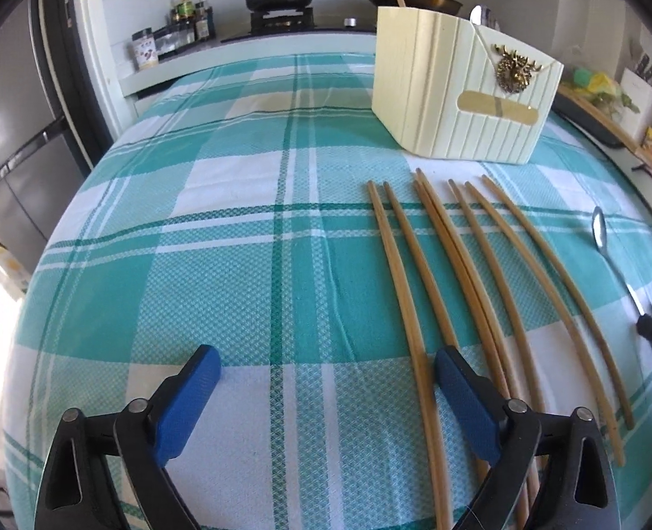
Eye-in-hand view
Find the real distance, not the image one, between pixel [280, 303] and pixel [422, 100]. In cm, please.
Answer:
The distance is about 17.6 cm.
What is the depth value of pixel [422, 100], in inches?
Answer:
Roughly 6.7 in from the viewpoint.
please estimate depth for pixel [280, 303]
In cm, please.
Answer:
Somewhere near 12.9 cm.
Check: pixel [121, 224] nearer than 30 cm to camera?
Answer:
Yes
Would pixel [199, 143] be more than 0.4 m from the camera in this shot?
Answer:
No
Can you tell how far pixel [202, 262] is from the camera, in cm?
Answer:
Looks like 14.4 cm.
